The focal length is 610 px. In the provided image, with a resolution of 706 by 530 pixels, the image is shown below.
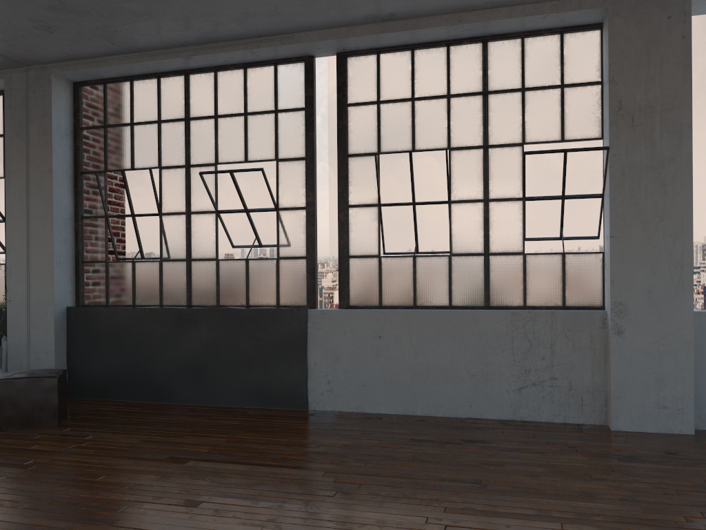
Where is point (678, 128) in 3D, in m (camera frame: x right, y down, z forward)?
(2.37, -1.11, 4.45)

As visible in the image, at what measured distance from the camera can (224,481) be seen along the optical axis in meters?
3.51

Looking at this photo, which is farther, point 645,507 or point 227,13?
point 227,13

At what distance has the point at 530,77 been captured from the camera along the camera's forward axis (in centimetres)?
503

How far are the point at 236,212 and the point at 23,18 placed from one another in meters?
2.29

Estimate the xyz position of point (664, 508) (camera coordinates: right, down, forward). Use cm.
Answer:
(154, 112, 302)

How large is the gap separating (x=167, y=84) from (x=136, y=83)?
0.36 meters

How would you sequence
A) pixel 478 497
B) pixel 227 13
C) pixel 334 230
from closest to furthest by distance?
pixel 478 497 < pixel 227 13 < pixel 334 230

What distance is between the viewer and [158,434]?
459 centimetres

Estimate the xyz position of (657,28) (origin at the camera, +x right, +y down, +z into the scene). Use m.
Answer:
(2.23, -1.86, 4.48)

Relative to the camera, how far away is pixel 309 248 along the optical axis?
18.1 feet

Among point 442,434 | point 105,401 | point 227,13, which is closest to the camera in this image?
point 442,434

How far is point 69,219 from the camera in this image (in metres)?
6.13

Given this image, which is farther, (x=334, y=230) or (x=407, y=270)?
(x=334, y=230)

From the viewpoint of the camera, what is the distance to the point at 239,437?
176 inches

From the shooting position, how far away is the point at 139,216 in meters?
6.01

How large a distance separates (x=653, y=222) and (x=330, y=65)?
31646mm

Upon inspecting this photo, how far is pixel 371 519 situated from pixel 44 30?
15.6 feet

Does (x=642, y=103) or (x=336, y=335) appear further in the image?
(x=336, y=335)

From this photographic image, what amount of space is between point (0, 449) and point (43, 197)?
2682mm

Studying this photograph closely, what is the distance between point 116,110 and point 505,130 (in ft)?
12.4

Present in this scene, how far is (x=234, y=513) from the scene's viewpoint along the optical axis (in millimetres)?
3019

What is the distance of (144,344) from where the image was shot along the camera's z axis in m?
5.83
